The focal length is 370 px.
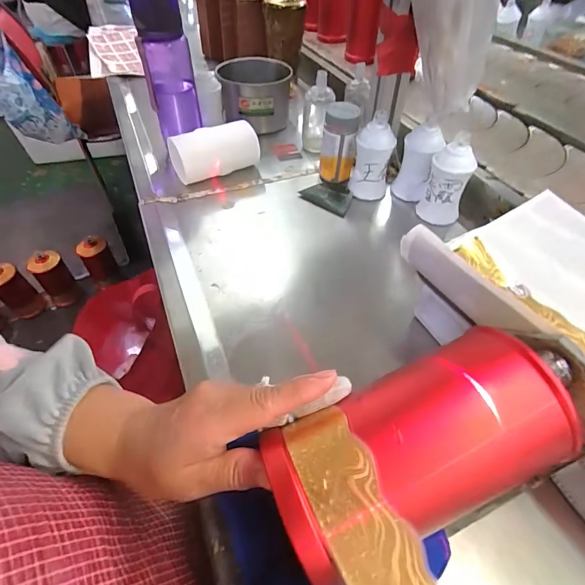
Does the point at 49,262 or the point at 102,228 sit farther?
the point at 102,228

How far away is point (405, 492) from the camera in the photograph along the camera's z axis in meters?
0.196

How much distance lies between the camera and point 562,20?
999mm

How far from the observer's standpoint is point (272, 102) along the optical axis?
2.154 feet

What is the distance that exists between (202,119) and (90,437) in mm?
575

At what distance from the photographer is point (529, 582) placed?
0.258 meters

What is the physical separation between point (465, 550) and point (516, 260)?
28.5cm

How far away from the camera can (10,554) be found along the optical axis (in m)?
0.166

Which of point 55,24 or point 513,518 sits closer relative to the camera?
point 513,518

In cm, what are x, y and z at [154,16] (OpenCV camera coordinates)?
(-19.3, -38.6, 51.2)

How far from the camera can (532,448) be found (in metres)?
0.204

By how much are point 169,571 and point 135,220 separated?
1.462 m

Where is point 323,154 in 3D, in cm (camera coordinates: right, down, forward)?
(4.8, -21.5, 56.8)

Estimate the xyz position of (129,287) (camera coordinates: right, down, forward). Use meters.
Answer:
(-0.373, -0.012, 0.834)

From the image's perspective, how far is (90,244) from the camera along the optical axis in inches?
43.15

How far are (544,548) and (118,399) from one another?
33.7cm

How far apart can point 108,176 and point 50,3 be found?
0.913 meters

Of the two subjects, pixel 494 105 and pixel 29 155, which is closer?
pixel 494 105

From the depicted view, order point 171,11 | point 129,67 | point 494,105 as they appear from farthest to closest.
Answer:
point 129,67
point 494,105
point 171,11

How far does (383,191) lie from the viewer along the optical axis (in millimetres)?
562

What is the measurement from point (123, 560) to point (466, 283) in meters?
0.304

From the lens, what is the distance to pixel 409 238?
0.330 m

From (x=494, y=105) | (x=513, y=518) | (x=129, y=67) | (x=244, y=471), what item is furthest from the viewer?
(x=129, y=67)
